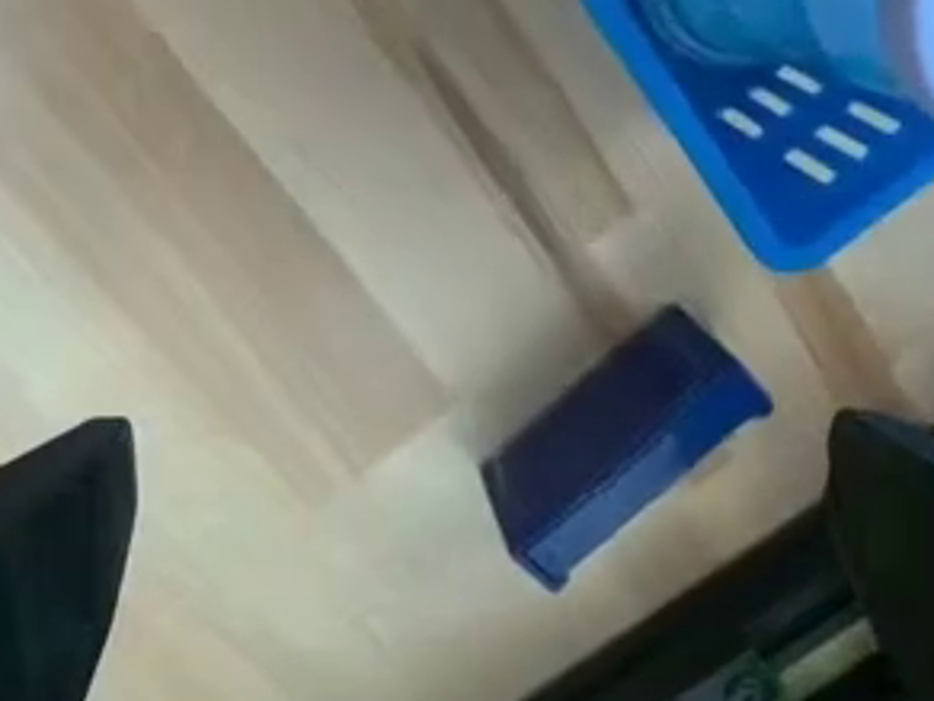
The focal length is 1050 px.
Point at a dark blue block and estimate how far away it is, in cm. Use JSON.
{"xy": [631, 449], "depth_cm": 21.9}
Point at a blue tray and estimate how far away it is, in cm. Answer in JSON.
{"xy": [772, 203], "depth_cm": 18.5}
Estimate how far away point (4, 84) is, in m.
0.21
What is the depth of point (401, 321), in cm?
24.0
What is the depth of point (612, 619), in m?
0.27
